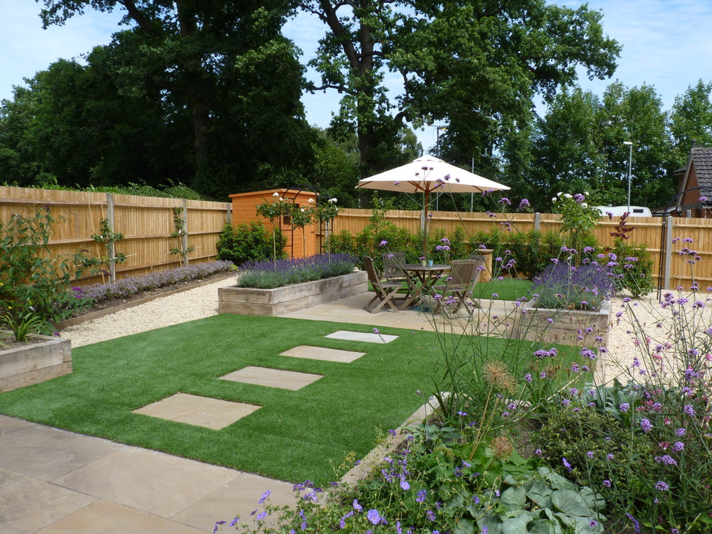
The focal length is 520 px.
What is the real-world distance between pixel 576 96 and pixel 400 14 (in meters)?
21.0

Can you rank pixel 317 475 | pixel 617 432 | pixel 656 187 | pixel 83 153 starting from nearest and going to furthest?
pixel 617 432 < pixel 317 475 < pixel 83 153 < pixel 656 187

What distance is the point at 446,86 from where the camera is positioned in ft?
58.5

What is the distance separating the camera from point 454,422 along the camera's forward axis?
2756mm

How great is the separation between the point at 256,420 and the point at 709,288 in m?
3.05

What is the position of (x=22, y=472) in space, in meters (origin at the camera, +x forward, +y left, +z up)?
(2.99, 1.92, -1.18)

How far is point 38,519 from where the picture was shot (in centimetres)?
250

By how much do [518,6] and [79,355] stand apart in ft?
69.6

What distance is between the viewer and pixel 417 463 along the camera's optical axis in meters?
2.35

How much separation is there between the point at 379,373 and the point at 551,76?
22.3m

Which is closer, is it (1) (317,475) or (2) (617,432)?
(2) (617,432)

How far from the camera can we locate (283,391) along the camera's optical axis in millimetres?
4406

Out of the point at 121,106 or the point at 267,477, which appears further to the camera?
the point at 121,106

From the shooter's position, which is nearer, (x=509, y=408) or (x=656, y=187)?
(x=509, y=408)

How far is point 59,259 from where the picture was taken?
7957mm

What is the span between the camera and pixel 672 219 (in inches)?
452

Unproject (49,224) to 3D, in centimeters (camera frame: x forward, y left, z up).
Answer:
(721, 425, 59)

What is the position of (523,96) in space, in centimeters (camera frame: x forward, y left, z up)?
(1984, -641, 652)

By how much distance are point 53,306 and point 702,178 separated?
2132cm

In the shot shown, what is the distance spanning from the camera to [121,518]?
2508 millimetres

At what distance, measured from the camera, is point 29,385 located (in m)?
4.57

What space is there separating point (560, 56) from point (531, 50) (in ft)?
7.12

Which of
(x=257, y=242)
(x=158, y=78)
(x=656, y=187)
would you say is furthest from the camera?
(x=656, y=187)
